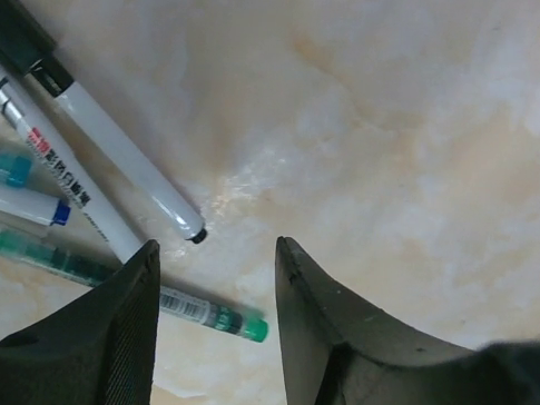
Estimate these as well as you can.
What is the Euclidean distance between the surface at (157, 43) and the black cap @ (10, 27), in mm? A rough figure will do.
43 mm

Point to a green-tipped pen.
(208, 310)

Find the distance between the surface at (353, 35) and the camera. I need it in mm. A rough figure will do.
164 mm

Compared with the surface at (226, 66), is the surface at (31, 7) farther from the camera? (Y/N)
N

